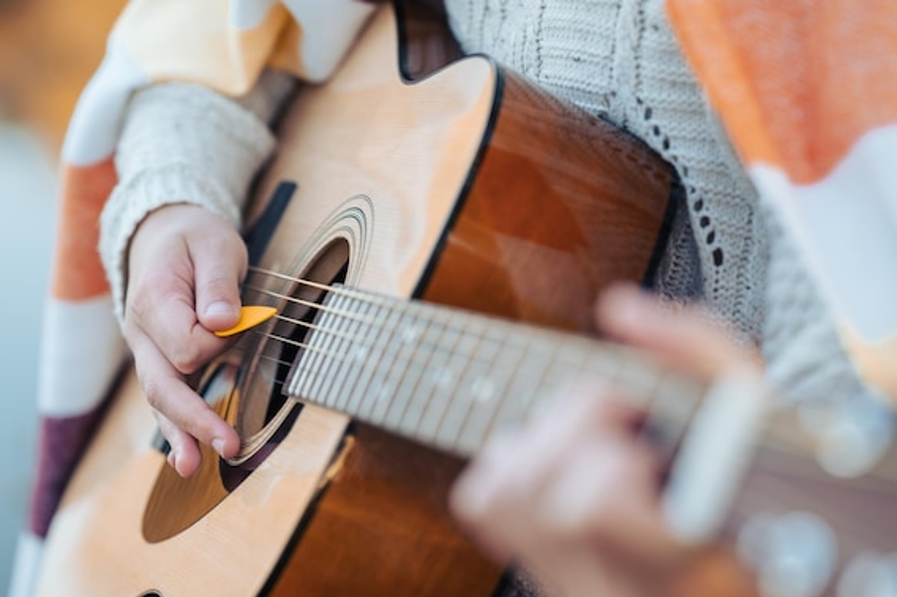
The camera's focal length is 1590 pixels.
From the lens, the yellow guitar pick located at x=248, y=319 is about 66.0 cm away.
